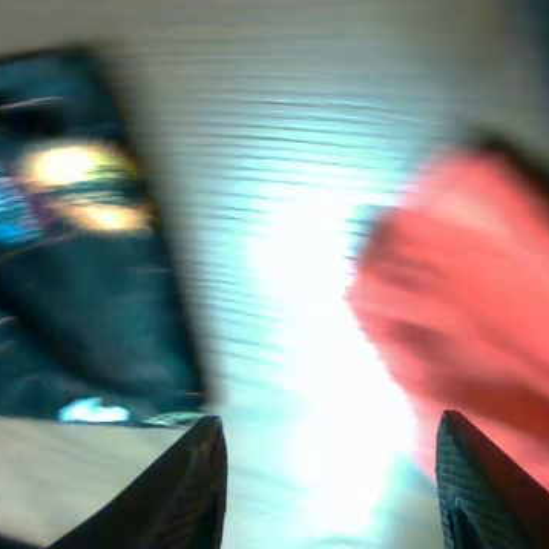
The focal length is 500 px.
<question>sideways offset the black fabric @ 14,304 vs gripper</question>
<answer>Left 15 centimeters.</answer>
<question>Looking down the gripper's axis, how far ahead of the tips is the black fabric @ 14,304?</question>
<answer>14 centimeters.</answer>
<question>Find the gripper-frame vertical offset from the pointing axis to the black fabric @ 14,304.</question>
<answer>Down 4 centimeters.</answer>
